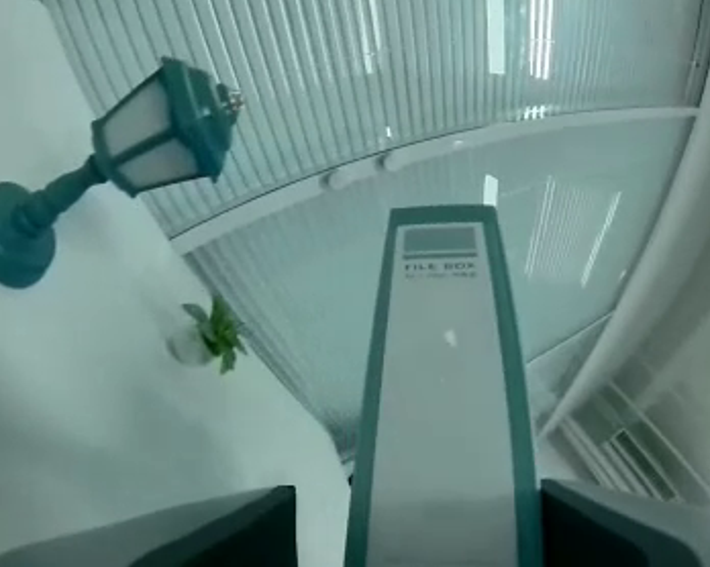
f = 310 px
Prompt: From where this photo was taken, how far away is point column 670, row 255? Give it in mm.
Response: Depth: 1144 millimeters.

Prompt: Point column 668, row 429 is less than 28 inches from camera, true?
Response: Nope.

